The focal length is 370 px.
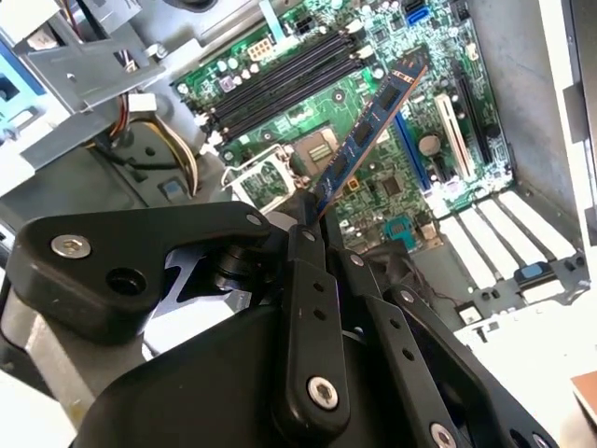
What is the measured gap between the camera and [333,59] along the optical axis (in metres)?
0.31

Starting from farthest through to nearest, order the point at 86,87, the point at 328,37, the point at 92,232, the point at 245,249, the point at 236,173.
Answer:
the point at 236,173, the point at 328,37, the point at 86,87, the point at 245,249, the point at 92,232

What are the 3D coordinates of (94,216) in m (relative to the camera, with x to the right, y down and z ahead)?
(-0.044, -0.002, 0.079)

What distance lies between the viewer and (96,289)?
6.5cm

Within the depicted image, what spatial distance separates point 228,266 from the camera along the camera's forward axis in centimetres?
10.8

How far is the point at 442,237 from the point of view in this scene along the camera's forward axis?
14.40 inches

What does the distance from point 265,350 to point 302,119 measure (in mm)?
290

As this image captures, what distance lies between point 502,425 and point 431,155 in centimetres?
30.8

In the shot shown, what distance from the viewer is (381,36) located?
30.3 centimetres

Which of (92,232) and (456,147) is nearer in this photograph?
(92,232)

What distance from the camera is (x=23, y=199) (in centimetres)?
25.3

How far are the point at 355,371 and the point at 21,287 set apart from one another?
0.220ft

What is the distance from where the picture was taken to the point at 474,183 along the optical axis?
0.37m

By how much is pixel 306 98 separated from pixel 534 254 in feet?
0.76

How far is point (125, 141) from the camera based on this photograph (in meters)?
0.36

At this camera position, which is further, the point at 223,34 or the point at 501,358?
the point at 501,358

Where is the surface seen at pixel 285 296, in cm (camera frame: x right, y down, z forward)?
(-0.3, 1.7, 8.7)

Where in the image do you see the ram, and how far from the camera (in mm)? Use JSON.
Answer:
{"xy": [368, 131], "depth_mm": 143}
